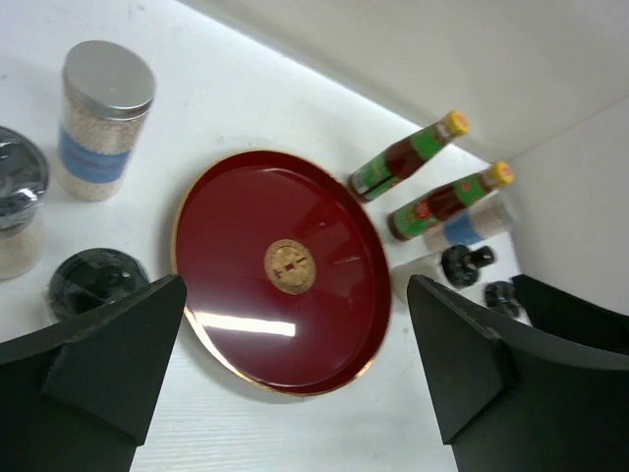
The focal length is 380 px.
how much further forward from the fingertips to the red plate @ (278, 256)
about 20.1 centimeters
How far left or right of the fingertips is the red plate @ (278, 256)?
left 3.0 centimeters
